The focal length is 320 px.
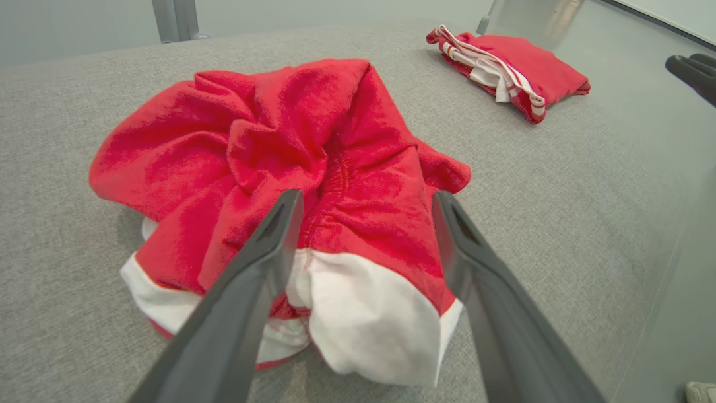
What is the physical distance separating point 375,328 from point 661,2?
5.171 m

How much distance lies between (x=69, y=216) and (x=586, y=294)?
1.054ft

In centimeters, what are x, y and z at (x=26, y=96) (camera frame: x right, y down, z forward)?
(-24.6, -7.8, 21.9)

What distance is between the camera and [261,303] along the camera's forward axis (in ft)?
0.248

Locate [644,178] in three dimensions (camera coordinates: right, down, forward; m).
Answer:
(0.309, -0.025, 0.342)

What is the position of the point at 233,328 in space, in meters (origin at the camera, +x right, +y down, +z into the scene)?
(-0.025, 0.026, 0.065)

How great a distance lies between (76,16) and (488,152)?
629 millimetres

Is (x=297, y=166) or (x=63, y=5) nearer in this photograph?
(x=297, y=166)

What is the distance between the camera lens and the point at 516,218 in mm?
244

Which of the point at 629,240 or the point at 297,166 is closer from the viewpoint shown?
the point at 297,166

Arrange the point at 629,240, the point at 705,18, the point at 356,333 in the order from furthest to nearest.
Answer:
the point at 705,18, the point at 629,240, the point at 356,333

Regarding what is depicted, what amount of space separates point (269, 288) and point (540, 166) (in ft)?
0.955

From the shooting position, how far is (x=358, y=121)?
0.498 feet

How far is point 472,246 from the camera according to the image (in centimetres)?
8.2

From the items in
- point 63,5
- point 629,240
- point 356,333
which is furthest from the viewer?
point 63,5

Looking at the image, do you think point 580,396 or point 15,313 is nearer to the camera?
point 580,396

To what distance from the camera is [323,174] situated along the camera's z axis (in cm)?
13.6

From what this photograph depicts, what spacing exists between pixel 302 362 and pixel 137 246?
3.98 inches

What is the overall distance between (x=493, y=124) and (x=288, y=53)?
0.226m

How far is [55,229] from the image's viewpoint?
15.7 cm

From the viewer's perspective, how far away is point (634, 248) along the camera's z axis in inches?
10.67

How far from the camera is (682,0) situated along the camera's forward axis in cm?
312.4

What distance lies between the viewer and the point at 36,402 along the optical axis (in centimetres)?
11.6
